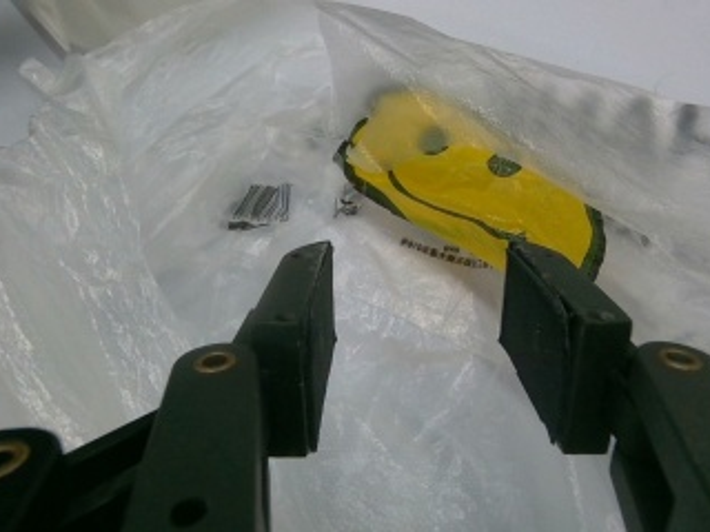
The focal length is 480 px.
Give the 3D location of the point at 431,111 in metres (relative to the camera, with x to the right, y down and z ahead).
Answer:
(0.028, -0.056, 0.175)

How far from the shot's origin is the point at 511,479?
13.9 cm

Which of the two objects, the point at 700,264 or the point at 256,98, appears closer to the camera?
the point at 700,264

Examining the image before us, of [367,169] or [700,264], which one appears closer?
[700,264]

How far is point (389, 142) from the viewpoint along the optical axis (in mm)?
185

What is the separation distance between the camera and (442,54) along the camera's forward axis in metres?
0.19

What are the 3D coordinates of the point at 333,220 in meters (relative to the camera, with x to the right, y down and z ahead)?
(-0.009, -0.020, 0.213)

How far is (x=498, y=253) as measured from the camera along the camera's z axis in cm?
16.0

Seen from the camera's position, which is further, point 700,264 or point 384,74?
point 384,74

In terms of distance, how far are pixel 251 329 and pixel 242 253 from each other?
144 mm

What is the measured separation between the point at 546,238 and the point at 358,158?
8.1 centimetres

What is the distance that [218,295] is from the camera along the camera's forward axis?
0.673ft

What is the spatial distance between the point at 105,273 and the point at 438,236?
0.377ft

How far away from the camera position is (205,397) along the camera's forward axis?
2.50 inches

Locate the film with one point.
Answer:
[145, 275]

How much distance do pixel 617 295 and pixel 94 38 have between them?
1.024 feet

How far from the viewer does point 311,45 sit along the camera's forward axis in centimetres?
26.3

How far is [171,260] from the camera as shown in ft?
0.73
